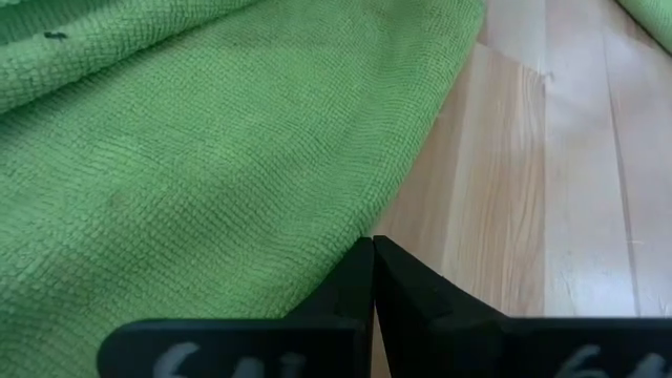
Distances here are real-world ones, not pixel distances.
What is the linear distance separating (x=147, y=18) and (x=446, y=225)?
12.3 centimetres

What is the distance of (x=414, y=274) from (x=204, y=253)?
2.31 inches

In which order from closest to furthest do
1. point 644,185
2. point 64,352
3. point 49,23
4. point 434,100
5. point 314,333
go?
point 314,333 → point 64,352 → point 49,23 → point 434,100 → point 644,185

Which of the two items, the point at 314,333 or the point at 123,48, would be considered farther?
the point at 123,48

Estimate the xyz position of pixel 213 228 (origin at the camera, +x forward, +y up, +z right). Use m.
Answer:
(0.099, -0.011, -0.037)

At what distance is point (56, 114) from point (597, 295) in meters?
0.198

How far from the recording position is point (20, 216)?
0.082 meters

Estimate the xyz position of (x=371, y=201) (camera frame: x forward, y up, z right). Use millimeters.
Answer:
(110, -3, 10)

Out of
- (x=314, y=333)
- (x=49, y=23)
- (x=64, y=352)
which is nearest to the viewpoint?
(x=314, y=333)

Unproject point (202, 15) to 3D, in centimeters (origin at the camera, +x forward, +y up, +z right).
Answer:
(11.9, 6.2, -4.8)

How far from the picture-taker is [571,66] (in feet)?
0.634

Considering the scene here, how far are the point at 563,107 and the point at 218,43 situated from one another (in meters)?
0.170

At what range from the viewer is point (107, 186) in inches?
3.58

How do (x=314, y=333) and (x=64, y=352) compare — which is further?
(x=64, y=352)

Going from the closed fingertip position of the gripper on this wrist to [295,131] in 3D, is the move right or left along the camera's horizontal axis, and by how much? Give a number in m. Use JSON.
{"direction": "left", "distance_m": 0.025}

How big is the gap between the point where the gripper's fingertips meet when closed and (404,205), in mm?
26

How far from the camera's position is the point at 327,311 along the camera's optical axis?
0.198 ft

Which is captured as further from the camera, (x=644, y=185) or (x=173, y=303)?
(x=644, y=185)

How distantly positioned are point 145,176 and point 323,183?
0.175 feet

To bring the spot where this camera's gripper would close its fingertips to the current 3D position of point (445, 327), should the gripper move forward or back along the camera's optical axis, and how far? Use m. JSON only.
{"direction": "back", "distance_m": 0.057}

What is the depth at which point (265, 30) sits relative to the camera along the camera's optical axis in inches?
5.16

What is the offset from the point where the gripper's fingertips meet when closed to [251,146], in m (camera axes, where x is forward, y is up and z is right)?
(0.001, 0.034, -0.039)

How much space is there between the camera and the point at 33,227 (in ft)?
0.267

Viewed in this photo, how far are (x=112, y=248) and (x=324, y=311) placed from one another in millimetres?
62

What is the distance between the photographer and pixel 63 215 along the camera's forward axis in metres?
0.085

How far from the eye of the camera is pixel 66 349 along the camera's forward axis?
0.079 m

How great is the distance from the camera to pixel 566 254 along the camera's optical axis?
138 millimetres
